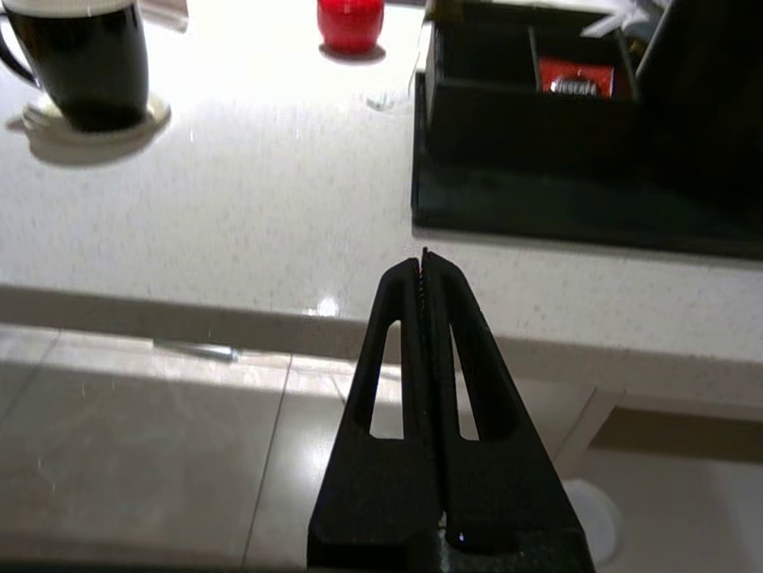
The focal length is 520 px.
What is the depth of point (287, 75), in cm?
53.0
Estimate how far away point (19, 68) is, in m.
0.421
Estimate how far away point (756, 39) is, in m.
0.349
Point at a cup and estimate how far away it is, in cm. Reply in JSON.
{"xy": [79, 35], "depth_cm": 36.6}
